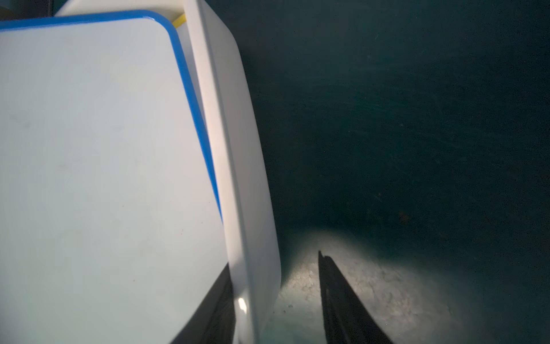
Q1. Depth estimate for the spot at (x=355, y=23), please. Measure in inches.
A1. 5.2 in

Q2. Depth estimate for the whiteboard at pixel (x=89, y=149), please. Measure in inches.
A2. 5.4 in

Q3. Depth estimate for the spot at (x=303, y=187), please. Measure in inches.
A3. 5.7 in

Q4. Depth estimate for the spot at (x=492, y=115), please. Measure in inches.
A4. 4.1 in

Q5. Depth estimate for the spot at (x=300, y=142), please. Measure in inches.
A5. 5.7 in

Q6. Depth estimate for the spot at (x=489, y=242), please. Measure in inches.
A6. 4.1 in

